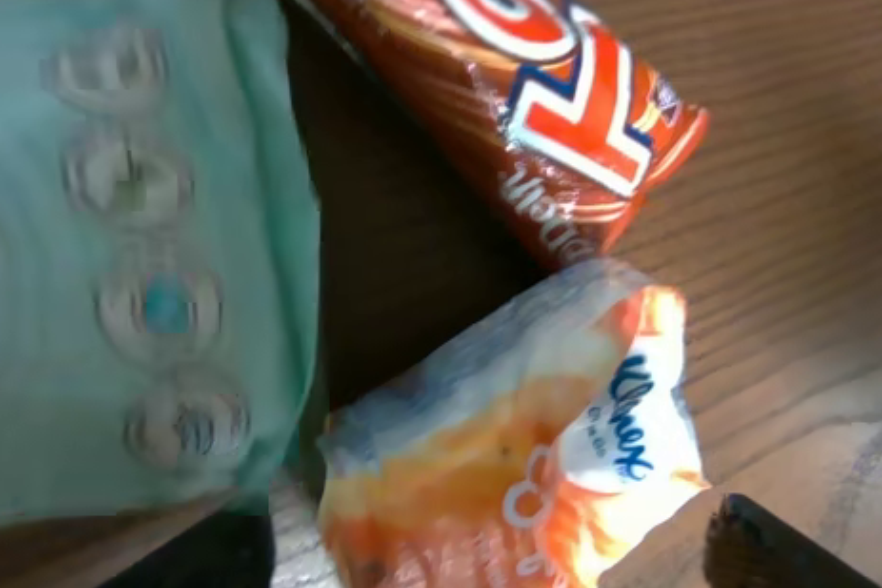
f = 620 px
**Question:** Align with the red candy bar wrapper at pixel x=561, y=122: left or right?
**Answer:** right

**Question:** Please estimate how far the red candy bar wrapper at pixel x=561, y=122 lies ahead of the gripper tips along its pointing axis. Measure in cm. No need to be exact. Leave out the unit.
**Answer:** 4

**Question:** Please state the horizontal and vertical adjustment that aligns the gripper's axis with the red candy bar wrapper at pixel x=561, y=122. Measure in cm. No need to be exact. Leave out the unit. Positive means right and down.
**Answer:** [1, -5]

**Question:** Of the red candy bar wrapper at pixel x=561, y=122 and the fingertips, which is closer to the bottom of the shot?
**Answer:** the fingertips

